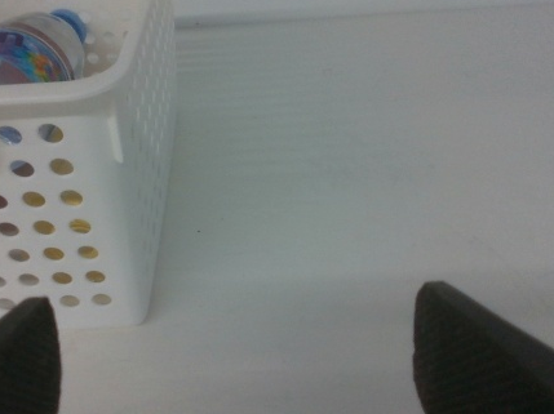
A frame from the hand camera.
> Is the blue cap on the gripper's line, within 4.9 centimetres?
no
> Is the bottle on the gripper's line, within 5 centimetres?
no
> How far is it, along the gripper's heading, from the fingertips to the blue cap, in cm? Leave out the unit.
34
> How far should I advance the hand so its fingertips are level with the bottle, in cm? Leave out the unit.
24
